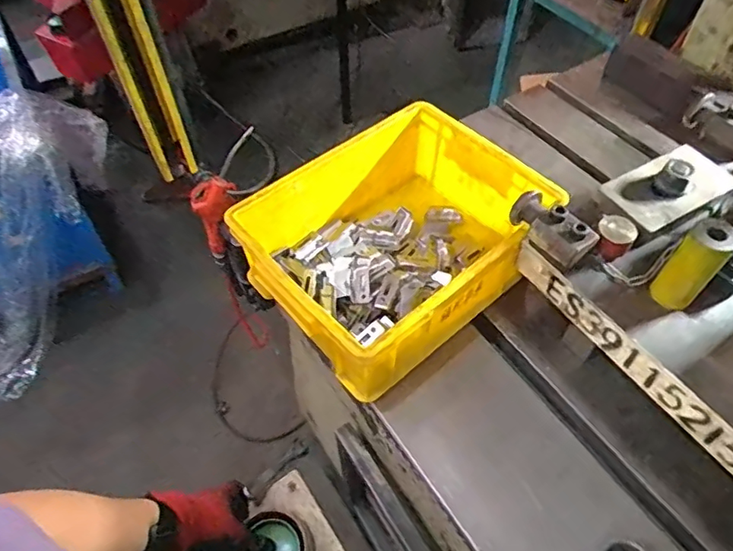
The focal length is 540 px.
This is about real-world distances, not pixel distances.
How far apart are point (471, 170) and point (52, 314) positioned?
1556mm

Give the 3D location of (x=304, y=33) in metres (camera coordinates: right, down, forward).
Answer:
(-0.311, -1.214, 2.683)

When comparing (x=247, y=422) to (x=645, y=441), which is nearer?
(x=645, y=441)

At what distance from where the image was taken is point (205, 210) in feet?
2.546

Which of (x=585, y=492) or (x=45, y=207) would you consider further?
(x=45, y=207)

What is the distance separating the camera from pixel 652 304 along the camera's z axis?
548 millimetres

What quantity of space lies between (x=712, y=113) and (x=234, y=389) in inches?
58.70

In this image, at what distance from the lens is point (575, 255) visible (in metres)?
0.557

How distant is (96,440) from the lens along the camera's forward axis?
1.510 metres

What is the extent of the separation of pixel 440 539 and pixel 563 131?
67.7 cm

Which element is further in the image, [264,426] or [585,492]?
[264,426]

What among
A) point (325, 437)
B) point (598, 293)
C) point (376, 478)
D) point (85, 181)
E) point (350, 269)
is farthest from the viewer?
point (85, 181)

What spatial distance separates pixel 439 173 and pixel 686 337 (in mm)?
400

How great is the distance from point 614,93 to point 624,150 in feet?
0.507

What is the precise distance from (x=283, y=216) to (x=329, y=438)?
2.811ft

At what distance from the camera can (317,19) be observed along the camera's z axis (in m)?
2.672

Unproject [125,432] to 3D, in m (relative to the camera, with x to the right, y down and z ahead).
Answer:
(-0.699, 0.455, 1.549)

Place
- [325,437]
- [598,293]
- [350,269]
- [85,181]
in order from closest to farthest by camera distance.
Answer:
[598,293], [350,269], [325,437], [85,181]

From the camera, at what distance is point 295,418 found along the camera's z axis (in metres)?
1.641

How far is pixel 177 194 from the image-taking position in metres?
2.199

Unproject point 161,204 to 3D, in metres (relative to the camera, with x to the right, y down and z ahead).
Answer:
(-0.858, -0.298, 2.241)

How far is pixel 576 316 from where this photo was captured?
0.582 meters

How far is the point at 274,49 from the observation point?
265.5cm
